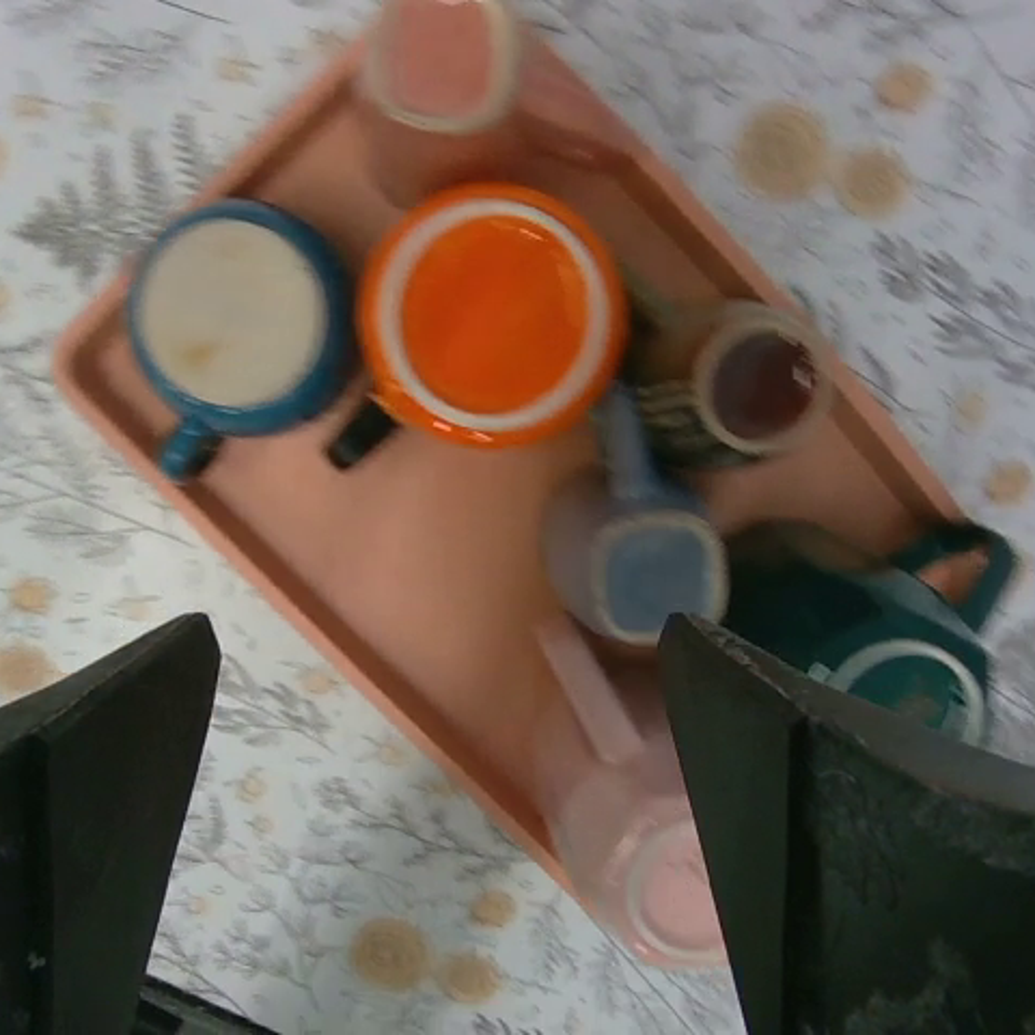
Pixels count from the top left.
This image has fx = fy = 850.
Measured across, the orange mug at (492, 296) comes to 83 mm.
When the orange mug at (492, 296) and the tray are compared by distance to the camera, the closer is the orange mug.
